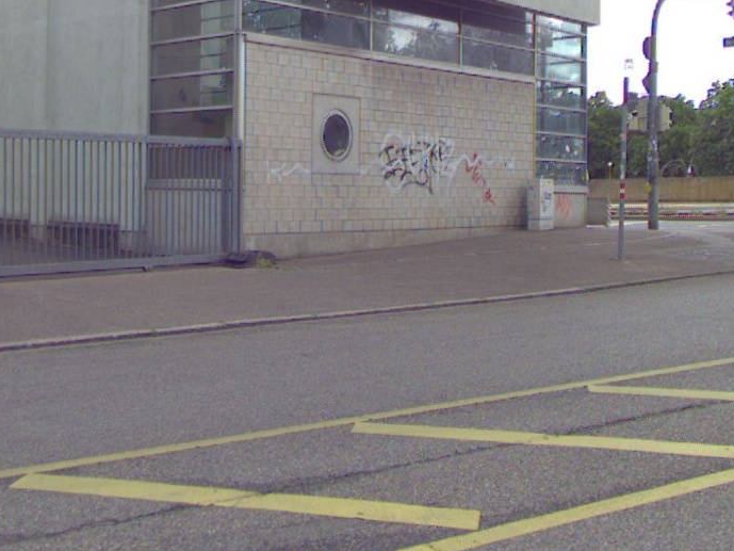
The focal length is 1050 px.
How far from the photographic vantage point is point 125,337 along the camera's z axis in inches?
365

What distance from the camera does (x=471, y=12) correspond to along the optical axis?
23915 millimetres

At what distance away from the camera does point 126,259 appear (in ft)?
52.2

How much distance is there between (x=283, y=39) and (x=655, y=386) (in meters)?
12.6

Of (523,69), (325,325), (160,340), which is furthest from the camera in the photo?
(523,69)

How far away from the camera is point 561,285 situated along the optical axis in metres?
14.4

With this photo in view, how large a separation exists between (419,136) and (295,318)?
40.4 feet

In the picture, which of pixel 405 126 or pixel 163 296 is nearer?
pixel 163 296

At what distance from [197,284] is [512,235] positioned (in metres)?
9.48

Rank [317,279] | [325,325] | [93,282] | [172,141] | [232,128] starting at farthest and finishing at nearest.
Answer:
1. [232,128]
2. [172,141]
3. [317,279]
4. [93,282]
5. [325,325]

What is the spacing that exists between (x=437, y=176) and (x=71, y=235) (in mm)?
8562

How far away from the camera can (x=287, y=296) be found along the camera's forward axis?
12.4 m

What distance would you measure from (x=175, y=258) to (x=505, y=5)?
10.7 m

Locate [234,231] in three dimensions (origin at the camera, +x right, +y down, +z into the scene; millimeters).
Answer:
(-2303, -724, 18057)

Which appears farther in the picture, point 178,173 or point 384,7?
point 384,7

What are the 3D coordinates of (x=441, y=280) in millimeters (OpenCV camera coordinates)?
(978, 50, 14558)

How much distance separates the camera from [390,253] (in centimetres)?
1757

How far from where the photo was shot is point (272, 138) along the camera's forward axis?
61.6ft

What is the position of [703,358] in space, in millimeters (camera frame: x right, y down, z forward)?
(2546, 592, 8526)

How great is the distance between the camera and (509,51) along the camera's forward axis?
25.4 meters

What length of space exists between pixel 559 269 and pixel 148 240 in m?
6.29

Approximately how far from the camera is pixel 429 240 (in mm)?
20034

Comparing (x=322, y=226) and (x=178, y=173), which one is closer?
(x=178, y=173)
